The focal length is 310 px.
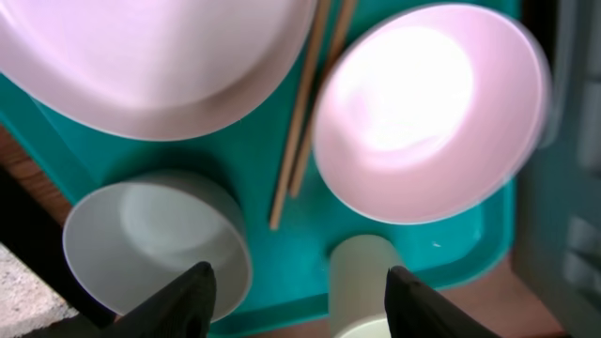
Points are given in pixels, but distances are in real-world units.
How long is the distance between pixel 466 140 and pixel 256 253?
182 millimetres

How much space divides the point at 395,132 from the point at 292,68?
7.9 centimetres

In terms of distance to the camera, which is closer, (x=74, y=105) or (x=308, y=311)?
(x=74, y=105)

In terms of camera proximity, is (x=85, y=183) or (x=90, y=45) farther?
(x=85, y=183)

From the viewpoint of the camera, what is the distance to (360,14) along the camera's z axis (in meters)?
0.173

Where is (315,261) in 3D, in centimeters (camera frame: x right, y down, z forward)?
(1.2, 8.0, 26.7)

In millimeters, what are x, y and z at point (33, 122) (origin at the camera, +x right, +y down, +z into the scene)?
(-174, -31, 195)

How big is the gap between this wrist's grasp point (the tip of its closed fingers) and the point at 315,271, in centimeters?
18.7

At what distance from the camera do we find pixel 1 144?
0.683 feet

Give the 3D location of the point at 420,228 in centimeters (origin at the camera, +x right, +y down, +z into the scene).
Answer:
(9.7, 4.8, 25.2)

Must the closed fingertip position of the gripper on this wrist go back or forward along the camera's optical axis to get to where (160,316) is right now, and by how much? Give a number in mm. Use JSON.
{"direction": "back", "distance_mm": 34}

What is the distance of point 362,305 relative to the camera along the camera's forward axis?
0.185 meters

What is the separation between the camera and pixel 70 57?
17.6 cm

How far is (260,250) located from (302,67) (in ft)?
0.505

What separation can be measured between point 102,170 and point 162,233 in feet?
0.215

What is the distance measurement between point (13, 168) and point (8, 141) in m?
0.022

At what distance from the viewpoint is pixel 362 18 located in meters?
0.174

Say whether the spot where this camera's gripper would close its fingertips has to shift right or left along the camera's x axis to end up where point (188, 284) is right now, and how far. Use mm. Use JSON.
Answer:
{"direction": "left", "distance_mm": 27}

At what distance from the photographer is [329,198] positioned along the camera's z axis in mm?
234

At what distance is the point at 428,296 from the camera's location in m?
0.072

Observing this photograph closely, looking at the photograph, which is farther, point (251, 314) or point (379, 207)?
point (251, 314)

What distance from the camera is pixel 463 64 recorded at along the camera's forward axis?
0.176 m

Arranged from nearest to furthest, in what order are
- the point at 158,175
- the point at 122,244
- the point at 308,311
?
the point at 158,175, the point at 122,244, the point at 308,311

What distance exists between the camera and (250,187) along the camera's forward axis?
0.746 feet

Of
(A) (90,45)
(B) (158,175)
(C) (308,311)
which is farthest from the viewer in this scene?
(C) (308,311)

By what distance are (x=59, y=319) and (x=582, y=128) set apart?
0.439 m

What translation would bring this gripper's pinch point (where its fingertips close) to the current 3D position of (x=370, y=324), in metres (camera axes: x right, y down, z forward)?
(0.040, 0.055, 0.079)
